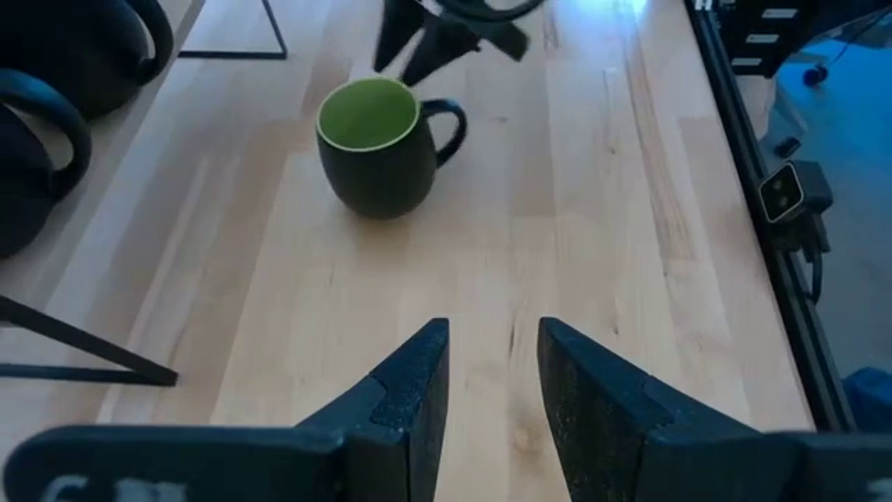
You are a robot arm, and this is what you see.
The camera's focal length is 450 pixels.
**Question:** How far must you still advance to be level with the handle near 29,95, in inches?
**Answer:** about 5.1 in

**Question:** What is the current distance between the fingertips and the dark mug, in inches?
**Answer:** about 10.5 in

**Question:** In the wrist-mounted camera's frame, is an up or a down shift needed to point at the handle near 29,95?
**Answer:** up

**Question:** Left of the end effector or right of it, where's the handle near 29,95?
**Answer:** left

